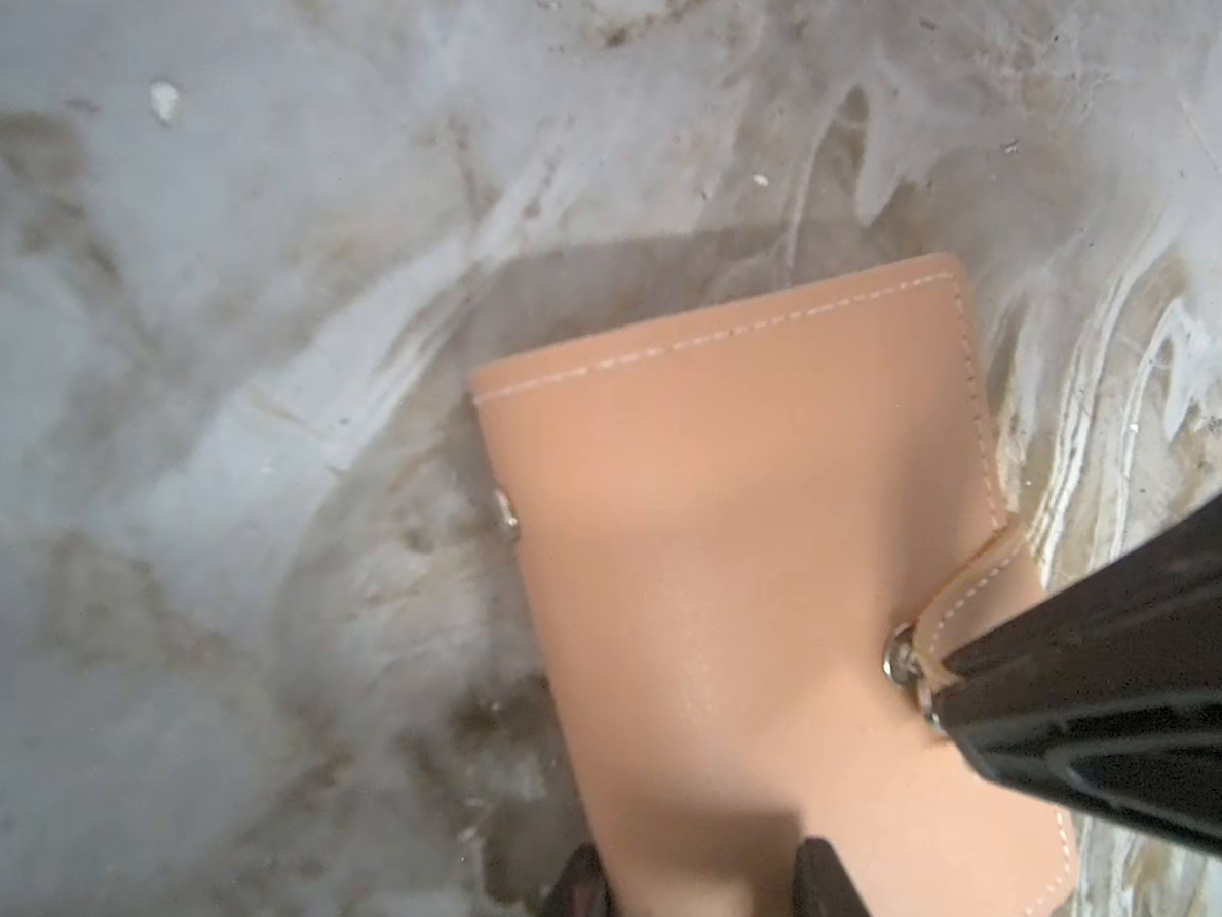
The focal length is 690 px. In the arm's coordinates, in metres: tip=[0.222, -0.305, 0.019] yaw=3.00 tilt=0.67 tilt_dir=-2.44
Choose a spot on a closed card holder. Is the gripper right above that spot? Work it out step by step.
Closed card holder: at (739, 510)
Going straight down, the gripper lands at: (700, 880)
Error right in the image ≈ -0.003 m
Error up in the image ≈ 0.048 m
Image right, in the arm's axes = (cos(yaw), sin(yaw)) = (cos(3.00), sin(3.00)) = (-0.990, 0.141)
Image up, in the arm's axes = (-sin(yaw), cos(yaw)) = (-0.141, -0.990)
Move = error right × image right + error up × image up = -0.003 × (-0.990, 0.141) + 0.048 × (-0.141, -0.990) = (-0.004, -0.048) m
Goal = tip + move = (0.222, -0.305) + (-0.004, -0.048) = (0.218, -0.353) m
Length of the move = √((-0.004)² + (-0.048)²) = 0.048 m
Lined up (within 0.02 m)? 0.048 ≥ 0.02, so no
